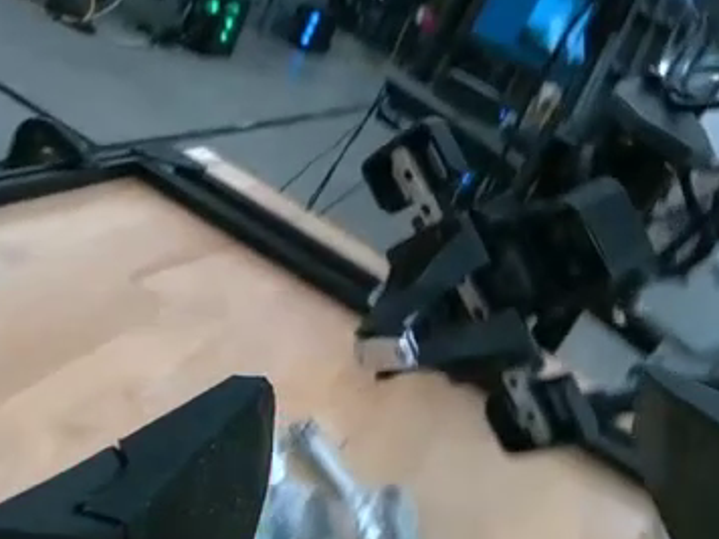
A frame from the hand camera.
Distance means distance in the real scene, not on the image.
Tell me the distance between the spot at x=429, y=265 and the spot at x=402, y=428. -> I get 25.2 centimeters.
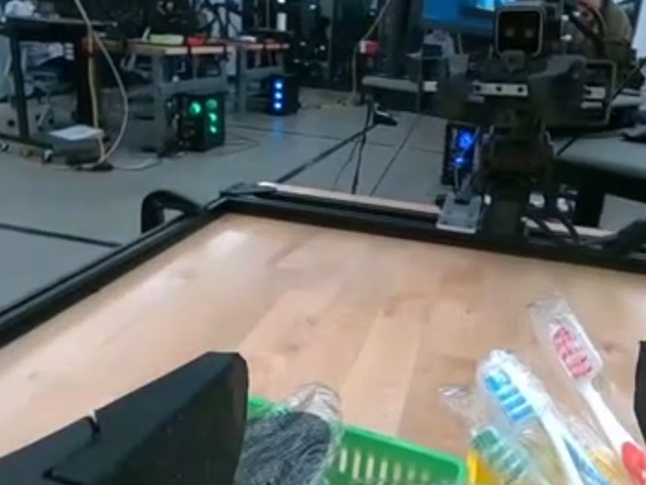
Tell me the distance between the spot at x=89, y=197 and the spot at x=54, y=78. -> I get 165.4 centimeters.
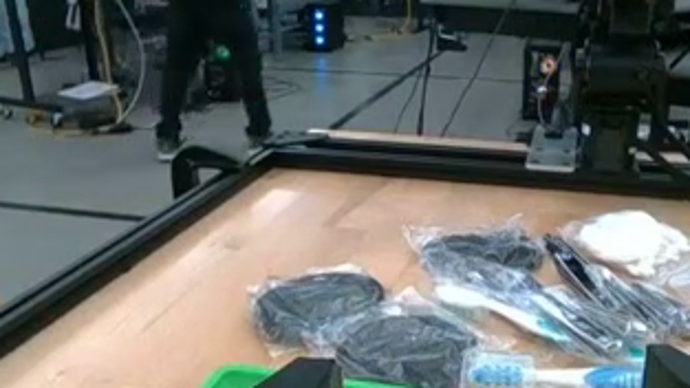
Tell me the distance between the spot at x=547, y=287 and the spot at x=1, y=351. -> I get 34.9 centimeters.
